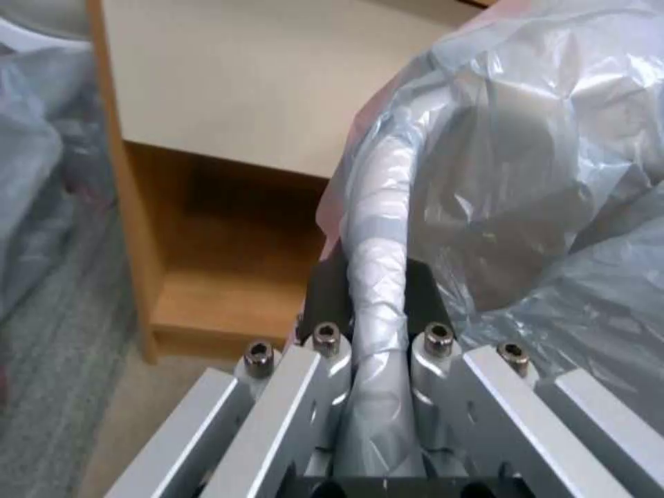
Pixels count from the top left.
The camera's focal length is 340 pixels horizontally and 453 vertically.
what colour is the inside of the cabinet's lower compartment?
orangey brown

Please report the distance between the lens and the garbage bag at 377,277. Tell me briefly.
About 10.6 cm.

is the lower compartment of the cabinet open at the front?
yes, it's open

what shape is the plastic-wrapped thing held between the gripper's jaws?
a long, curved tube

